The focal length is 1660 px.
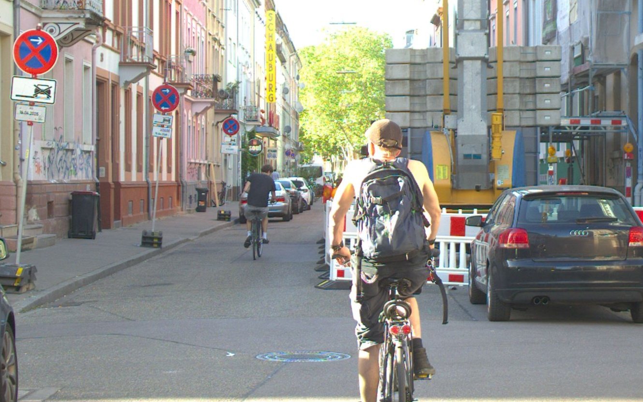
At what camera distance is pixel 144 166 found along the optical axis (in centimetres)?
4749

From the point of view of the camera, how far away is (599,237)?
1670 centimetres

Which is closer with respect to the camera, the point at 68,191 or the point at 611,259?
the point at 611,259

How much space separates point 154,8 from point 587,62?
17.4 m

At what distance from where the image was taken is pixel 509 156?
28.3 metres

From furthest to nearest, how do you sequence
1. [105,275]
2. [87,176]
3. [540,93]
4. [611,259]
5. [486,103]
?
[87,176] → [540,93] → [486,103] → [105,275] → [611,259]

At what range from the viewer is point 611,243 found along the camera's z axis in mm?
16668

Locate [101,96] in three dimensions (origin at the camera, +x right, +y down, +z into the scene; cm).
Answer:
(-527, -249, 3984)

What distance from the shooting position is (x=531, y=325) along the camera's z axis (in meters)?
16.8

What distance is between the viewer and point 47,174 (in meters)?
32.6

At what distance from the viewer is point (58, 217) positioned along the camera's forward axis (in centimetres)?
3343

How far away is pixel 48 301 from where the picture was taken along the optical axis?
20401 mm

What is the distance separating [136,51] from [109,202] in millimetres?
9647

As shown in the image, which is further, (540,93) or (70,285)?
(540,93)

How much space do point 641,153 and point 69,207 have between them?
39.3ft

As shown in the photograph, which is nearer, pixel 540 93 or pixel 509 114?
pixel 509 114

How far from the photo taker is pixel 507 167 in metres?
29.6

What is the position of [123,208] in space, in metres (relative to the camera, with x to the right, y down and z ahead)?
(-5.12, 0.18, 43.01)

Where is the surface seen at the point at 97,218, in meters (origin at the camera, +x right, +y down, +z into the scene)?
(-4.89, 0.38, 36.26)

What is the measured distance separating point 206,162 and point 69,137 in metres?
29.9

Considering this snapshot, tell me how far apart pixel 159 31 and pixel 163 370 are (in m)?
34.1

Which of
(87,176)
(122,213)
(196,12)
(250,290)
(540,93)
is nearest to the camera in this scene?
(250,290)

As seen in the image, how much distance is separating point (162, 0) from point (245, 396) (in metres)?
40.3
